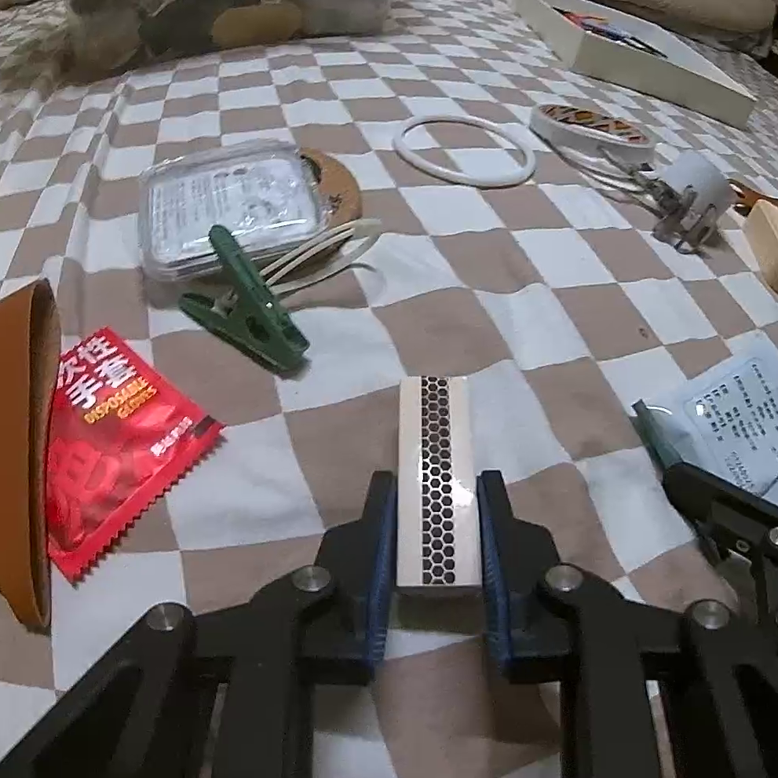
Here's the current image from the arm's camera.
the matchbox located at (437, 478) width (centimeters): 1.9
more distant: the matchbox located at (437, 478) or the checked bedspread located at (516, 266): checked bedspread
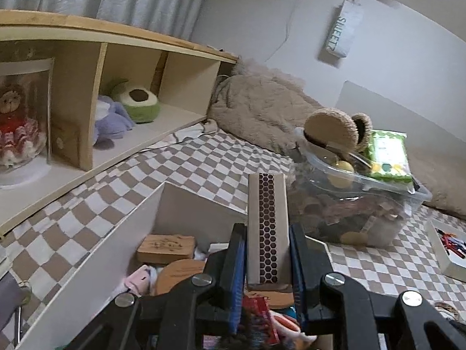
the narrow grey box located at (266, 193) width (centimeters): 1.8
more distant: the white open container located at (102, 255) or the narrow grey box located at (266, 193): white open container
